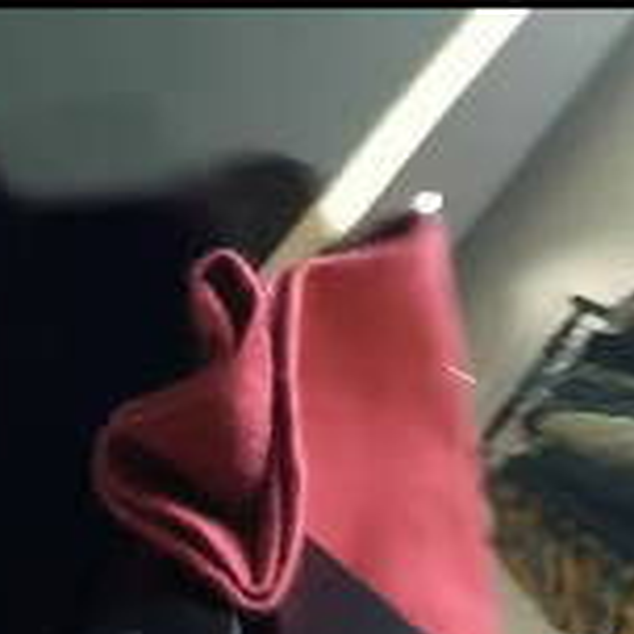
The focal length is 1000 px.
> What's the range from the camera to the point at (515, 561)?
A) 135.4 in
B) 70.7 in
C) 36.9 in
B
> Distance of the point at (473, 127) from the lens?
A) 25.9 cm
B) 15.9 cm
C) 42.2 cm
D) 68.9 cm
A
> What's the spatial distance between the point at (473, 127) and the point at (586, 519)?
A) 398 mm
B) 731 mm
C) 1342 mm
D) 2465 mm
C
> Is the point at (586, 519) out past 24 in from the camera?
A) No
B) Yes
B
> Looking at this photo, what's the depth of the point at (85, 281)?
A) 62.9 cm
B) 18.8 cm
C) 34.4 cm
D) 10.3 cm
B
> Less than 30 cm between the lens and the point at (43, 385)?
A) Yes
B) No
A
